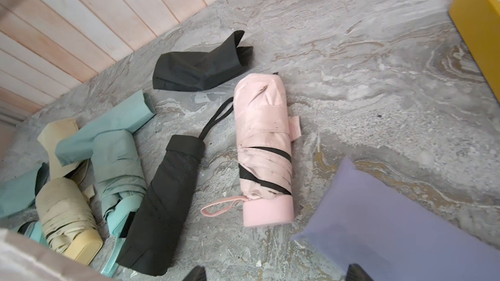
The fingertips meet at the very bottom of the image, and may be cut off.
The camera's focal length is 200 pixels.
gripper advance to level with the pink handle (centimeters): 11.0
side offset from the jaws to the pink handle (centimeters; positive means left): 4.2
